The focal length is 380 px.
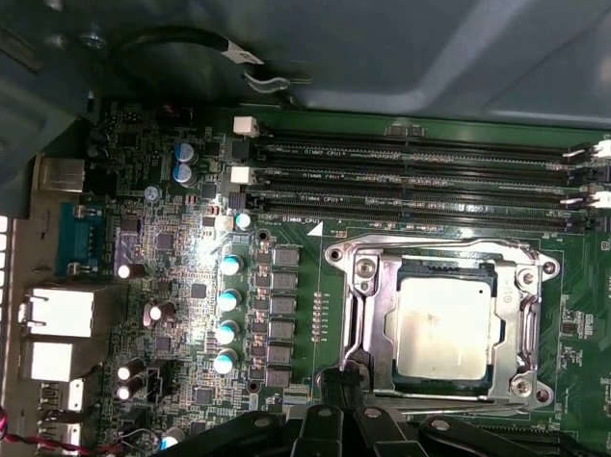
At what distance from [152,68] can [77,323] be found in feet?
0.316

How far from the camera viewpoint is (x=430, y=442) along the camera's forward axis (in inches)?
3.88

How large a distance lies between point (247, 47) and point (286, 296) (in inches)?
3.82

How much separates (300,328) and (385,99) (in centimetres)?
10.5

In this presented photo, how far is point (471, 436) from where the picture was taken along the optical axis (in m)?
0.099

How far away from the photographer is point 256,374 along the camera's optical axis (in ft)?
0.542

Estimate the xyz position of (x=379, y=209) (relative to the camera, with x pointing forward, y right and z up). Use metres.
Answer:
(0.168, 0.032, 0.008)

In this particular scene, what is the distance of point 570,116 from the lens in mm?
161

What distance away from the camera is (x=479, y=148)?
16.7cm

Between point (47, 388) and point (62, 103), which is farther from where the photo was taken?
point (47, 388)

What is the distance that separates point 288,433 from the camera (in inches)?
4.04

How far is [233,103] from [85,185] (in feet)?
0.230

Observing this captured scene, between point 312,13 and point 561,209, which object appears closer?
point 312,13

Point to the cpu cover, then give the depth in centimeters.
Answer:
[368,325], 16.1 centimeters

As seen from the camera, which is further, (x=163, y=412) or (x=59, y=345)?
(x=163, y=412)

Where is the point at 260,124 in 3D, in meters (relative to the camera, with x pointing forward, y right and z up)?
(0.160, -0.019, 0.043)

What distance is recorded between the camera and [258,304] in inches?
6.54

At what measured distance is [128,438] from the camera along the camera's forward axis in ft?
0.492
